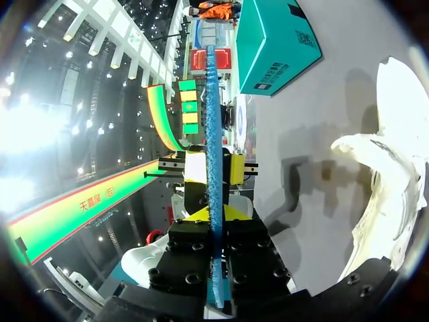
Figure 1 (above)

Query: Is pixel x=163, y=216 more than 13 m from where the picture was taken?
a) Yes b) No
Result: b)
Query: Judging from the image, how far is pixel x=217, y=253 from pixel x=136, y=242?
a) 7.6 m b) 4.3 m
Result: a)
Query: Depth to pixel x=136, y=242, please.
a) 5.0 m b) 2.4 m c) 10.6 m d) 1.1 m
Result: a)
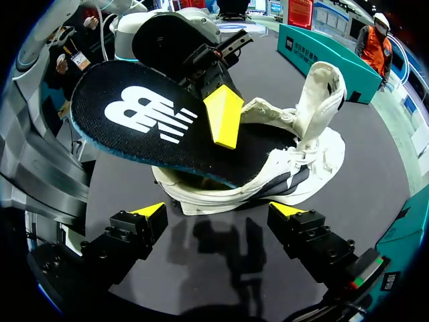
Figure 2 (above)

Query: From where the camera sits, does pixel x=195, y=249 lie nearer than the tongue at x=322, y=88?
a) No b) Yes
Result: a)
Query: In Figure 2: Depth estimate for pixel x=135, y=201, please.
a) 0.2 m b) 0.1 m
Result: a)
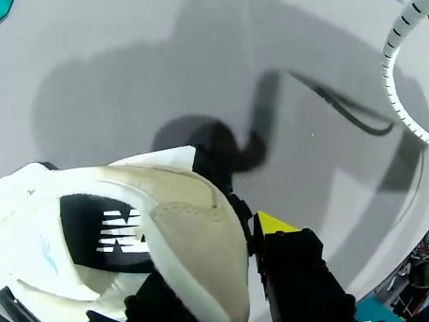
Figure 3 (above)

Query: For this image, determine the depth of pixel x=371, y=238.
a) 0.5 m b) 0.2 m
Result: b)
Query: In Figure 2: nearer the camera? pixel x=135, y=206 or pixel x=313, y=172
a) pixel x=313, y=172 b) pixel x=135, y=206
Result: a)
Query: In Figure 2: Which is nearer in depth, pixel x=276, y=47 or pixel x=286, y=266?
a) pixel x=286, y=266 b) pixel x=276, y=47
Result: a)
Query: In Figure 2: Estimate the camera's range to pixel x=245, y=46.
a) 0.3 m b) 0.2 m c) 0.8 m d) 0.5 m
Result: d)
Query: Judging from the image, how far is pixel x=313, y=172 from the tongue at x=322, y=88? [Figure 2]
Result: 0.1 m
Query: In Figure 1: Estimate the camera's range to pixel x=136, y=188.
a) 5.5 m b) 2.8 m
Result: a)
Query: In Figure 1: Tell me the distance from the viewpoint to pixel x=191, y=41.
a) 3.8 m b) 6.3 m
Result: b)
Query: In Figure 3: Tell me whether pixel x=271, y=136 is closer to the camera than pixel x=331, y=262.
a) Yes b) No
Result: a)
